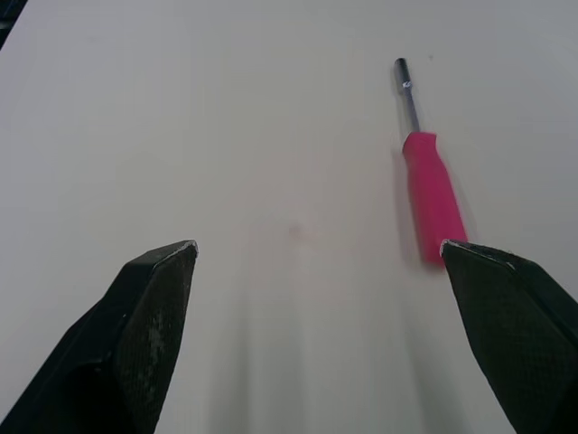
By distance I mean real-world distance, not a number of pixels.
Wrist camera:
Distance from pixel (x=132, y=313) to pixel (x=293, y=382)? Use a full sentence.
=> The real-world distance between pixel (x=293, y=382) and pixel (x=132, y=313) is approximately 11.4cm.
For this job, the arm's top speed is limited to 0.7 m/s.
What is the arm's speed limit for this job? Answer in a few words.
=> 0.7 m/s
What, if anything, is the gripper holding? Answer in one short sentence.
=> The gripper isn't holding anything.
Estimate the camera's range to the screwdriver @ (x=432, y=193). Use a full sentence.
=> The picture puts the screwdriver @ (x=432, y=193) at a depth of 18.7cm.
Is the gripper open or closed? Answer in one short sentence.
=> The gripper is open.
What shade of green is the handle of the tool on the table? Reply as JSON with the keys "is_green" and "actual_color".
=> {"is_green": false, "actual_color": "pink"}
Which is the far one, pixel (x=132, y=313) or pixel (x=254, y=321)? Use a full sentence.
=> Comparing pixel (x=132, y=313) with pixel (x=254, y=321), the object at greater depth is pixel (x=254, y=321).
